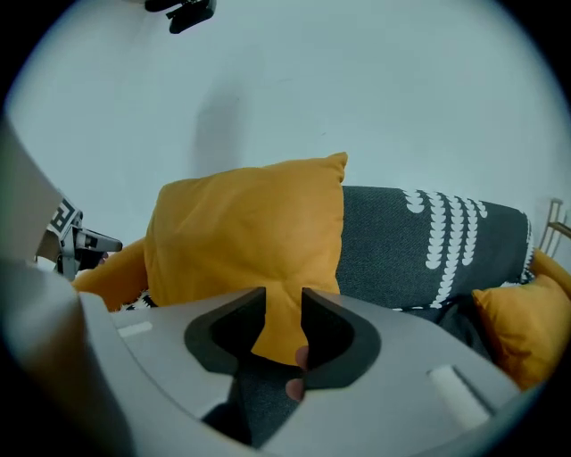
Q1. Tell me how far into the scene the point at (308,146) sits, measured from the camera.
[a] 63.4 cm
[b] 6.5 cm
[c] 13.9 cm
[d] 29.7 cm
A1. [d] 29.7 cm

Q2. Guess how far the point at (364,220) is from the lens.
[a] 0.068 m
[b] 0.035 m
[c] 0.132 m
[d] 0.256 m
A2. [d] 0.256 m

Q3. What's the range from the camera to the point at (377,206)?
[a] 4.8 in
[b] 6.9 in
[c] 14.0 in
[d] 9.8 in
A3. [d] 9.8 in

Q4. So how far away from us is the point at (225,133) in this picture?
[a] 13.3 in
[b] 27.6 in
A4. [a] 13.3 in

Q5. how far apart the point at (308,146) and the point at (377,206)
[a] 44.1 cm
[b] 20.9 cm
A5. [b] 20.9 cm

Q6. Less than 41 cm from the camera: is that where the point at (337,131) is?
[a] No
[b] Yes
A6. [b] Yes

